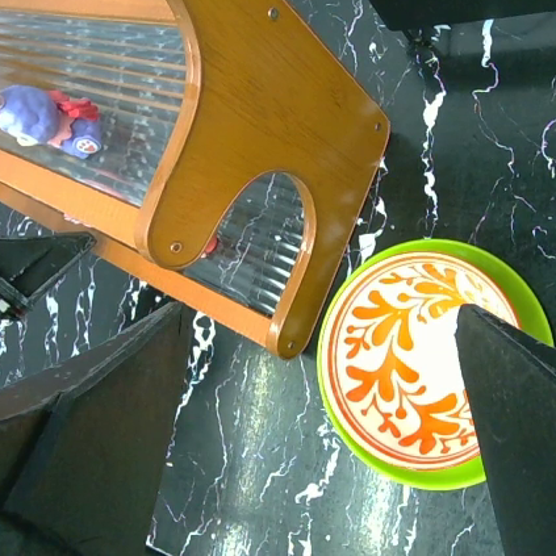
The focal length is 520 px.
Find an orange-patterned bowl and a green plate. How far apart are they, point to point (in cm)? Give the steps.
Orange-patterned bowl: pixel (388, 366), depth ≈ 32.2 cm
Green plate: pixel (519, 289), depth ≈ 29.9 cm
Difference in the image plane ≈ 8.9 cm
Depth difference = 32.2 - 29.9 = 2.3 cm
Total distance = sqrt(difference in the image plane^2 + depth difference^2) = sqrt(8.9^2 + 2.3^2) = 9.2 cm
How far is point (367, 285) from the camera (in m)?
0.307
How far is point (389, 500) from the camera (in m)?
0.325
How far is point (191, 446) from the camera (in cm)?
41.1
